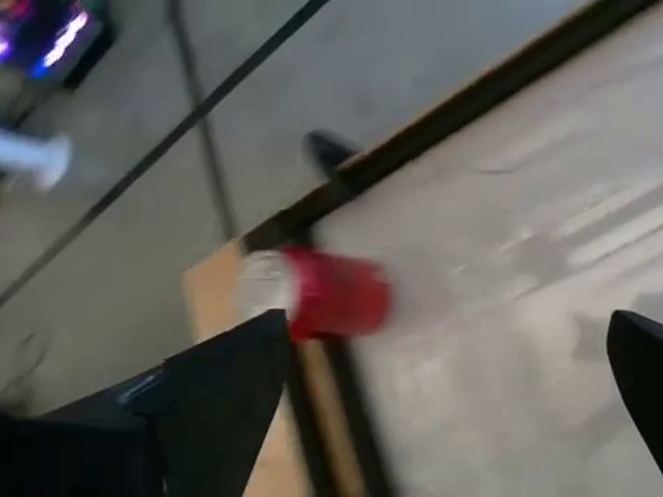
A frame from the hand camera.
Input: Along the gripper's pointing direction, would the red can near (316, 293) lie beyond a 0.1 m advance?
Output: Yes.
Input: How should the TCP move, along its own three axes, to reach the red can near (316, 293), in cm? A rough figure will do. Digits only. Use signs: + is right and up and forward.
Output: [-6, -7, 17]
